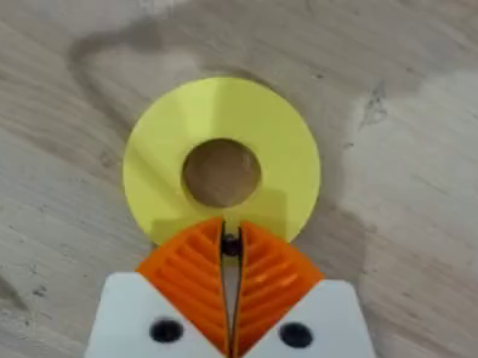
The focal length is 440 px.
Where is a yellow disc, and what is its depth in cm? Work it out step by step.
Pixel: (227, 108)
Endpoints: (123, 161), (317, 158)
Span in pixels = √((317 - 123)² + (161 - 158)²) = 194 px
True span ≈ 8.7 cm
Distance = focal length · true span / span in pixels = 440 · 8.7 / 194 = 19.7 cm
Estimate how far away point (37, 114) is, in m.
0.209
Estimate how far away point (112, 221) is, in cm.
22.4
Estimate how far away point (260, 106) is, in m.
0.191
